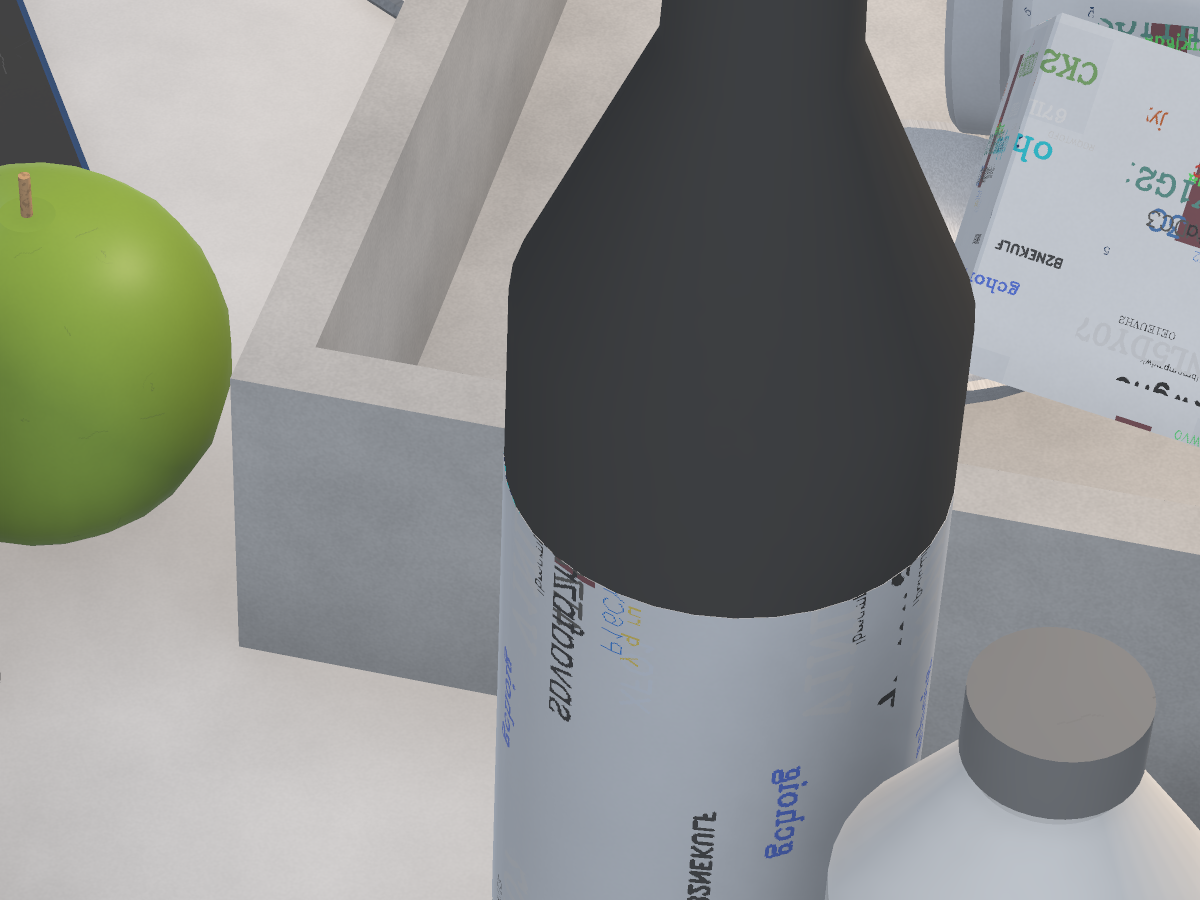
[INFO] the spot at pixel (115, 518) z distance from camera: 0.861 metres.
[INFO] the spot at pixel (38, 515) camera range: 0.852 metres.
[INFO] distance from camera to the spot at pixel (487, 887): 0.817 metres.
